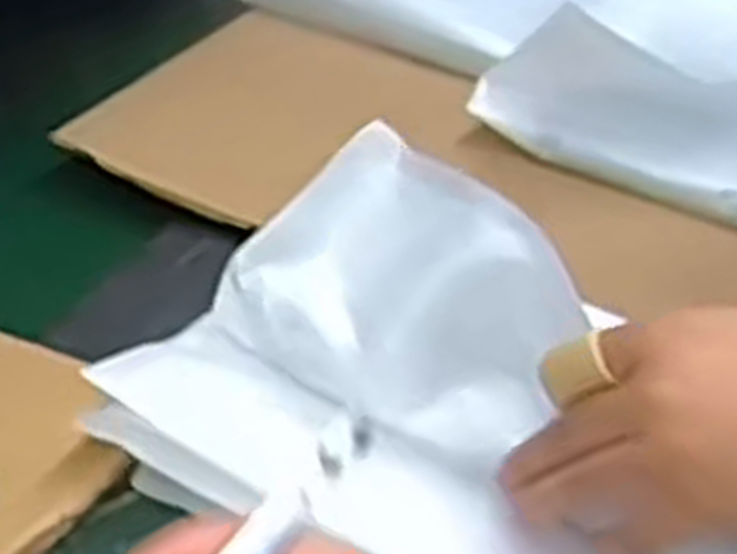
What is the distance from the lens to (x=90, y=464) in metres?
0.535

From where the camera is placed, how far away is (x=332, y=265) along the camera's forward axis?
1.903 feet

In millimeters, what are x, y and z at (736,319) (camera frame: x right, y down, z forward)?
(110, 12, 478)

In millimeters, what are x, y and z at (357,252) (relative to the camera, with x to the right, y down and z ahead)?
(-5, -10, 576)

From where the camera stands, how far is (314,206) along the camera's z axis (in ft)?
1.936

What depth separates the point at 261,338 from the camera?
59.3 centimetres

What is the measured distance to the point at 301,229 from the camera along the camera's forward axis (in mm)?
591

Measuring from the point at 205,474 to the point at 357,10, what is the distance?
0.462 meters

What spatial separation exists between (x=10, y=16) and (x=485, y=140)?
350mm

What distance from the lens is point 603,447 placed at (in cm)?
49.6

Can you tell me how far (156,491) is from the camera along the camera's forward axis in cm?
54.2

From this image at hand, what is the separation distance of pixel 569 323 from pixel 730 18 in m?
0.442

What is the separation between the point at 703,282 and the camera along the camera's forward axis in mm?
797

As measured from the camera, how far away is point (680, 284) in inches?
31.65

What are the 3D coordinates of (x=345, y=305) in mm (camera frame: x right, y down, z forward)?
(-10, 11, 574)
